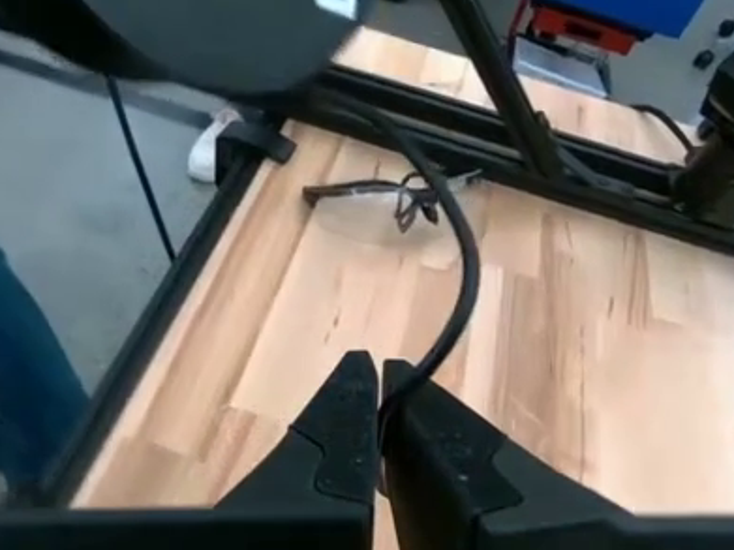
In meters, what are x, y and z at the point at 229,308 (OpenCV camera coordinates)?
(-0.088, 0.022, 0.385)

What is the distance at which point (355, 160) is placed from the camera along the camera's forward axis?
50.2cm

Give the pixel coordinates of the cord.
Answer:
(417,372)

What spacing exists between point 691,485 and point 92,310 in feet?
3.654

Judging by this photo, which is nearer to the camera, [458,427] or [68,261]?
[458,427]

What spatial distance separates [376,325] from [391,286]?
0.120ft

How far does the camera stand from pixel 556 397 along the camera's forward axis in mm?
396

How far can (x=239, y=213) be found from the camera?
438mm

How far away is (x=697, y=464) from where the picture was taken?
387 millimetres

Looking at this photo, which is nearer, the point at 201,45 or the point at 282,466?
the point at 282,466

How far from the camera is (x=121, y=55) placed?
7.9cm

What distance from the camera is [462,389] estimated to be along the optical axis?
1.264 feet

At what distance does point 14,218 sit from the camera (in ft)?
4.260

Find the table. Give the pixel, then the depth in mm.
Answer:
(545, 340), 424 mm

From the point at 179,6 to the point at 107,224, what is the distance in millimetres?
1383

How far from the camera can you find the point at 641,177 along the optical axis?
543 millimetres

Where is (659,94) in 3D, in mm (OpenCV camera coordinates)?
(1001, -619, 2162)

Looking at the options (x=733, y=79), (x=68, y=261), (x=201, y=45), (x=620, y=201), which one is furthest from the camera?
(x=68, y=261)

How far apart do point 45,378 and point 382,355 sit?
1.125ft
